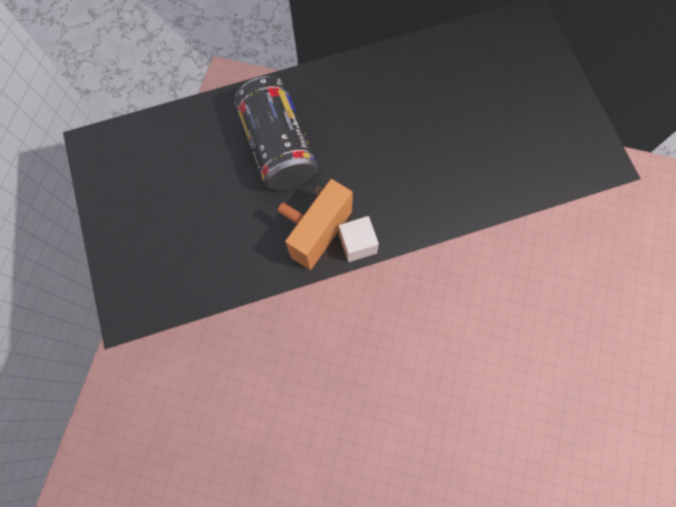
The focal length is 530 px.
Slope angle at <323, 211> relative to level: 0 degrees
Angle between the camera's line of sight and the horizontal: 73 degrees
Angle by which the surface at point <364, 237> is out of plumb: 90 degrees
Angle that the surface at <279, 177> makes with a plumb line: 0 degrees
